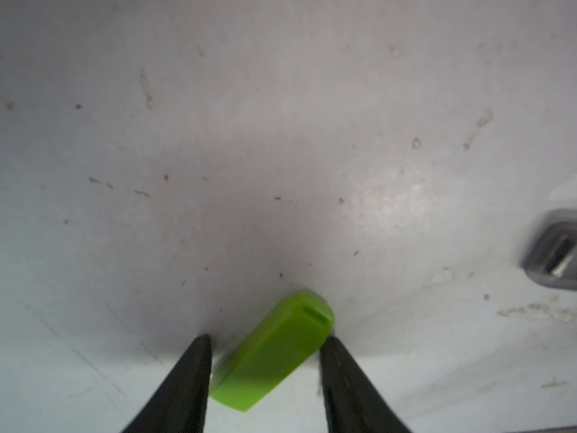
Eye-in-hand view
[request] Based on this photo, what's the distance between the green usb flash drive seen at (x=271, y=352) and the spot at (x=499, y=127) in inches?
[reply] approx. 3.6 inches
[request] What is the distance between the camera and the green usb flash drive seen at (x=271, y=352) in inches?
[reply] approx. 3.4 inches
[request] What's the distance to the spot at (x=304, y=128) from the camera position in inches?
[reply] approx. 2.5 inches
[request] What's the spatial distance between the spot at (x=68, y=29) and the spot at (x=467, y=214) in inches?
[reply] approx. 4.4 inches
